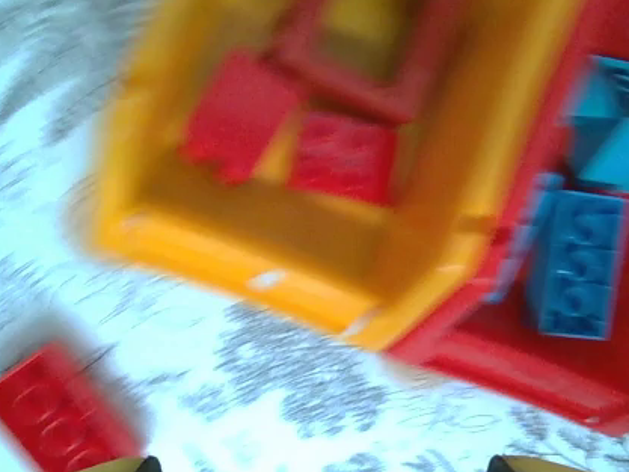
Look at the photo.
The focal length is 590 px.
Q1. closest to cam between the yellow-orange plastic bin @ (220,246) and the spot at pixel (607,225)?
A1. It looks like the yellow-orange plastic bin @ (220,246) is nearer.

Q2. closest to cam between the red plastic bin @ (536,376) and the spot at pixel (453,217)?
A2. It looks like the spot at pixel (453,217) is nearer.

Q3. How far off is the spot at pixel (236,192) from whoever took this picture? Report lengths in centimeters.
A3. The camera is 25 cm from the spot at pixel (236,192).

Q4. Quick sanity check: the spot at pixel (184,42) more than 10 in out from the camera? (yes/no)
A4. No

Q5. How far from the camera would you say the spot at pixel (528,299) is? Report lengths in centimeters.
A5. 27 cm from the camera.

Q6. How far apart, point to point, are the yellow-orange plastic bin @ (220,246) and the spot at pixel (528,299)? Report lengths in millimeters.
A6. I get 145 mm.

